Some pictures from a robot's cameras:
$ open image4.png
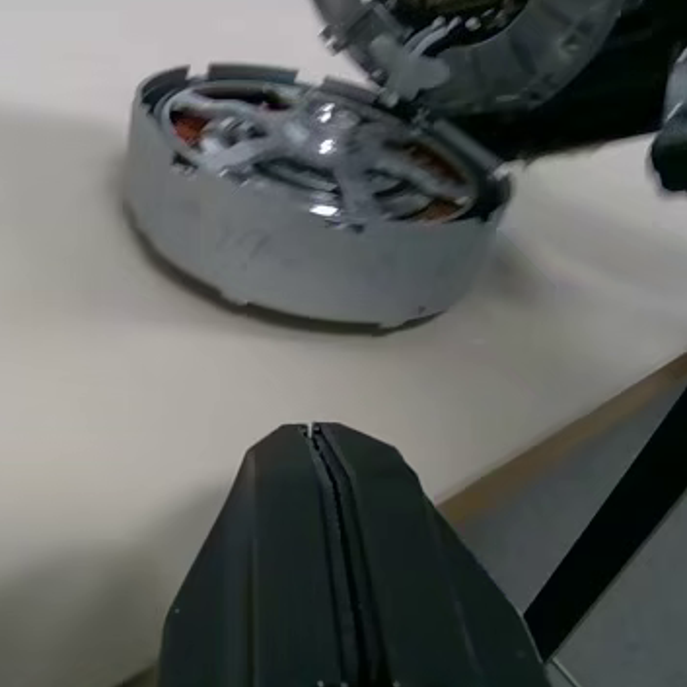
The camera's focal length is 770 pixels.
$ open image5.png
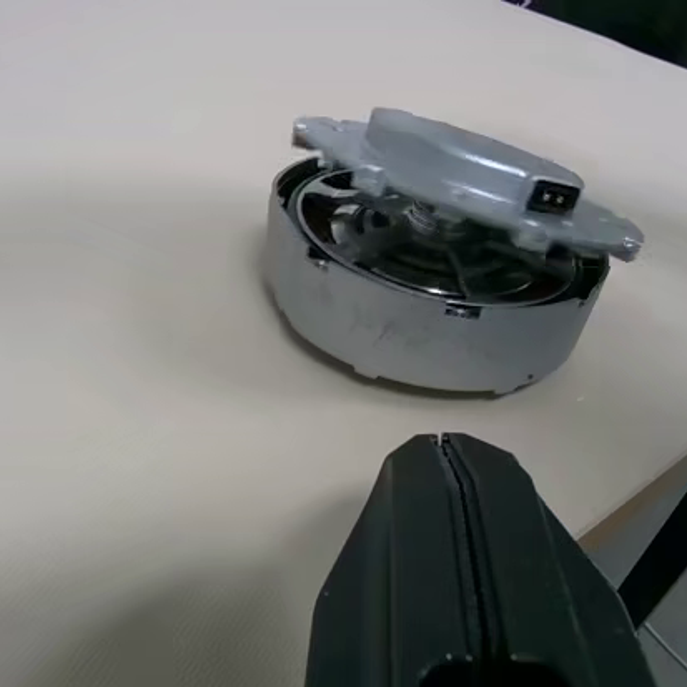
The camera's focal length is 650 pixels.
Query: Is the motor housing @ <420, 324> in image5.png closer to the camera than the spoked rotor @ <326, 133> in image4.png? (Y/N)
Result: Y
